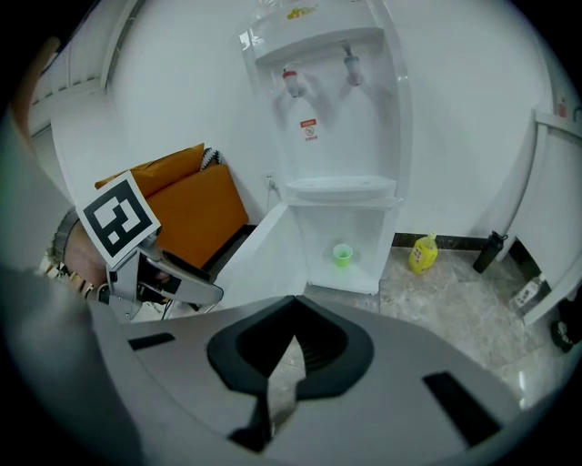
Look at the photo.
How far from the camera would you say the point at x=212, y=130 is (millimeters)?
580 mm.
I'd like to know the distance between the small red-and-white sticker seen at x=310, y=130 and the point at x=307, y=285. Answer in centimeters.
56.6 cm.
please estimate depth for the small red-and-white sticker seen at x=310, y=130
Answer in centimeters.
25.8 cm.
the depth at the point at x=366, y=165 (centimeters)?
25.7 cm.
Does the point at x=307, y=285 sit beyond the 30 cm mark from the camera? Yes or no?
Yes.
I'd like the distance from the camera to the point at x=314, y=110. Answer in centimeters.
23.0 cm.
